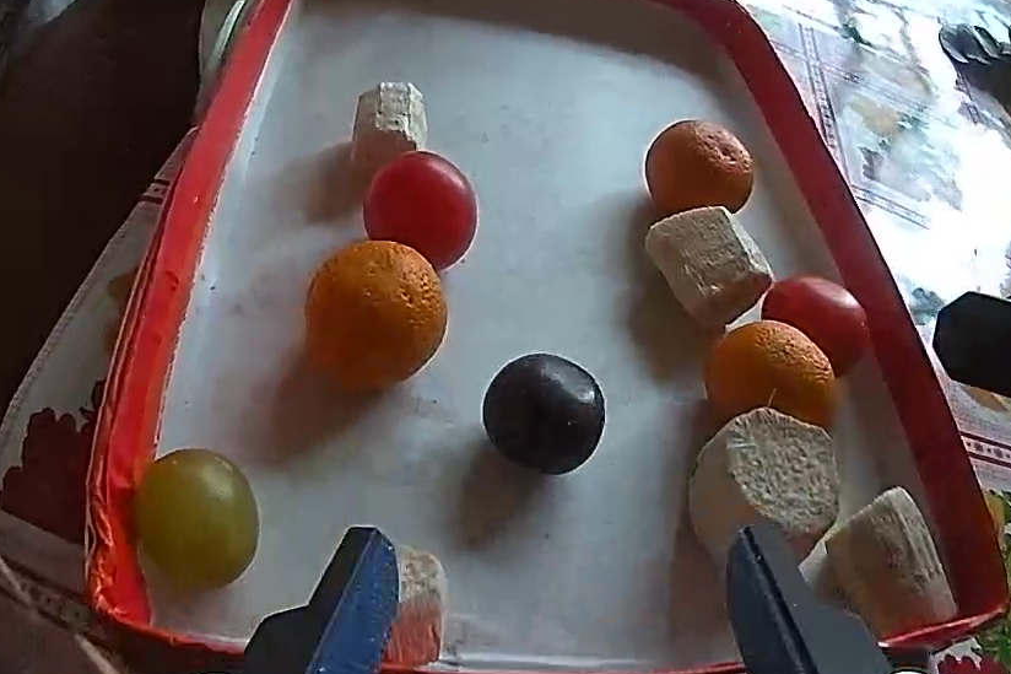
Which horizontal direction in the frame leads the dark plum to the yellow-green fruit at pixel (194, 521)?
left

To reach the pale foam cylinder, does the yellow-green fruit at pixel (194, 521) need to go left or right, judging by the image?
right

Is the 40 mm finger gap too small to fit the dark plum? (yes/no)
no

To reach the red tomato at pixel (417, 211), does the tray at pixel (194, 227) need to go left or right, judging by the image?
right

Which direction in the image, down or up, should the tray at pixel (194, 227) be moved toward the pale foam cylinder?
up

